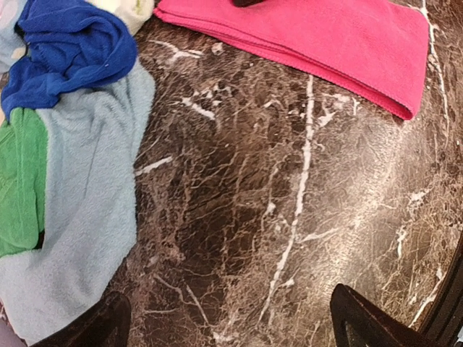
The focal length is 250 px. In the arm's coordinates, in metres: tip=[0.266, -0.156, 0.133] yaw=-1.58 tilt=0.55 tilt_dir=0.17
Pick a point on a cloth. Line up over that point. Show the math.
Cloth: pixel (82, 47)
Where the gripper would land: (245, 252)
Offset right in the image ≈ -0.163 m
Offset up in the image ≈ 0.208 m
Image right, in the arm's axes = (cos(yaw), sin(yaw)) = (cos(-1.58), sin(-1.58)) = (-0.009, -1.000)
Image up, in the arm's axes = (-sin(yaw), cos(yaw)) = (1.000, -0.009)
Move = offset right · image right + offset up · image up = -0.163 · (-0.009, -1.000) + 0.208 · (1.000, -0.009) = (0.209, 0.161) m
Goal = tip + move = (0.266, -0.156) + (0.209, 0.161) = (0.475, 0.005) m
Distance to move = √(0.209² + 0.161²) = 0.264 m
Lined up already (within 0.02 m)? 0.264 ≥ 0.02, so no
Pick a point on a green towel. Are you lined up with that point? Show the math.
Green towel: pixel (23, 136)
Where the gripper would land: (245, 252)
Offset right in the image ≈ -0.229 m
Offset up in the image ≈ 0.112 m
Image right, in the arm's axes = (cos(yaw), sin(yaw)) = (cos(-1.58), sin(-1.58)) = (-0.009, -1.000)
Image up, in the arm's axes = (-sin(yaw), cos(yaw)) = (1.000, -0.009)
Move = offset right · image right + offset up · image up = -0.229 · (-0.009, -1.000) + 0.112 · (1.000, -0.009) = (0.114, 0.228) m
Goal = tip + move = (0.266, -0.156) + (0.114, 0.228) = (0.380, 0.072) m
Distance to move = √(0.114² + 0.228²) = 0.255 m
Lined up (within 0.02 m)? 0.255 ≥ 0.02, so no
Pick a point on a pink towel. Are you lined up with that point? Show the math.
Pink towel: pixel (365, 46)
Where the gripper would land: (245, 252)
Offset right in the image ≈ 0.129 m
Offset up in the image ≈ 0.190 m
Image right, in the arm's axes = (cos(yaw), sin(yaw)) = (cos(-1.58), sin(-1.58)) = (-0.009, -1.000)
Image up, in the arm's axes = (-sin(yaw), cos(yaw)) = (1.000, -0.009)
Move = offset right · image right + offset up · image up = 0.129 · (-0.009, -1.000) + 0.190 · (1.000, -0.009) = (0.189, -0.131) m
Goal = tip + move = (0.266, -0.156) + (0.189, -0.131) = (0.455, -0.287) m
Distance to move = √(0.189² + (-0.131)²) = 0.230 m
Lined up (within 0.02 m)? 0.230 ≥ 0.02, so no
